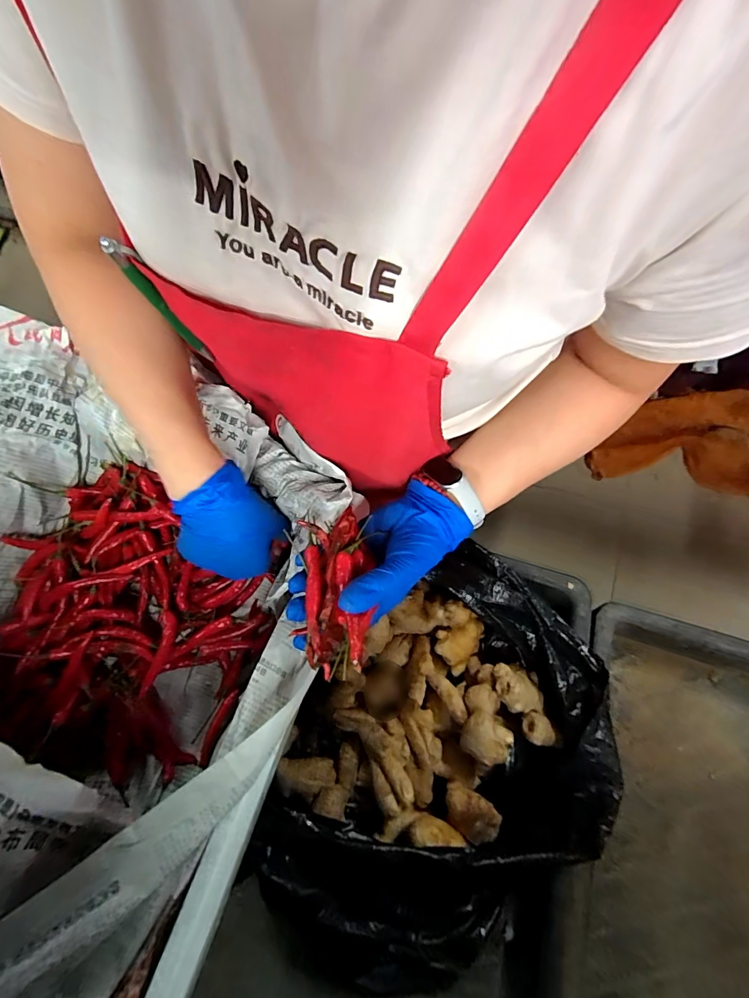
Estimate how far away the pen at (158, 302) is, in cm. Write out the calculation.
Edge pixels: (103, 237), (212, 361)
Real span across the view ~ 11.6 cm
Span in the image = sqrt((212 - 103)**2 + (361 - 237)**2) = 165 px
Focal length ~ 400 px
Distance from the camera = focal length * real span / span in the image = 400 * 11.6 / 165 = 28.1 cm
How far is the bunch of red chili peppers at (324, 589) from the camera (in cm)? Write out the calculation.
Edge pixels: (350, 508), (353, 668)
Real span across the view ~ 12.1 cm
Span in the image = sqrt((353 - 350)**2 + (668 - 508)**2) = 160 px
Distance from the camera = focal length * real span / span in the image = 400 * 12.1 / 160 = 30.2 cm
